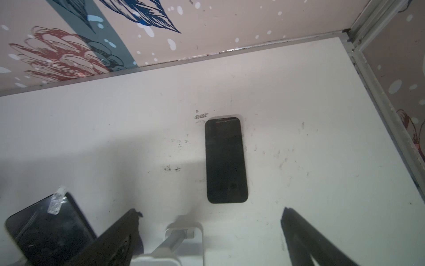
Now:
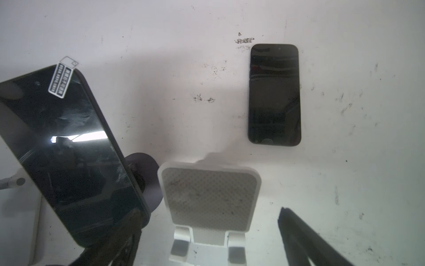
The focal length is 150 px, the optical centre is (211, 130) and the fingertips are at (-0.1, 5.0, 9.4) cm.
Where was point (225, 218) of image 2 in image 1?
out of view
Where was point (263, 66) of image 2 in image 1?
[214, 136]
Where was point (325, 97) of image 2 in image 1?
[266, 155]
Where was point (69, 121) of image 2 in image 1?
[62, 228]
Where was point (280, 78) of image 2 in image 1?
[228, 145]
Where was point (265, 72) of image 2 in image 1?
[216, 141]
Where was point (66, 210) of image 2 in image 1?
out of view
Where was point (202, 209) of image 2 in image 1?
out of view
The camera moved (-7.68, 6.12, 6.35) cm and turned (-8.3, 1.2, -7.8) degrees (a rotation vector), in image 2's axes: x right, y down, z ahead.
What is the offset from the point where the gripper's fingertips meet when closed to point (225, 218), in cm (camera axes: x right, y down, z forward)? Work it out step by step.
In image 1: out of view, so can't triangulate
Depth by eye ≈ 11.1 cm
Right of the camera ≈ 1.0 cm
Down from the camera ≈ 6.1 cm
From the fingertips = (right, down, depth) − fingertips = (1.0, 6.1, 11.1) − (-0.1, 5.0, 9.4) = (1.1, 1.1, 1.7) cm
If I closed now, would that point be between the fingertips? maybe
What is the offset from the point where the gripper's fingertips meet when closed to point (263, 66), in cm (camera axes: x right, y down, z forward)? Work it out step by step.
In image 1: (214, 136)
Lens distortion: small
Without the rotation = (214, 136) rotated by (8.3, -1.2, 7.8) degrees = (212, 114)
Disparity in x = 212 − 263 = -51 px
Pixels from centre = 212 − 211 = 1 px
Depth = (focal length × move right − pixels from centre × move ahead) / disparity = (150 × (-7.68) − 1 × 6.35) / (-51) = (-1152 − 6.35) / (-51) = -1158.35 / (-51) = 22.7 cm
Right of the camera ≈ 7.8 cm
Down from the camera ≈ -9.1 cm
From the fingertips = (right, down, depth) − fingertips = (7.8, -9.1, 22.7) − (-0.1, 5.0, 9.4) = (7.9, -14.1, 13.3) cm
If I closed now, would that point be between the fingertips? no
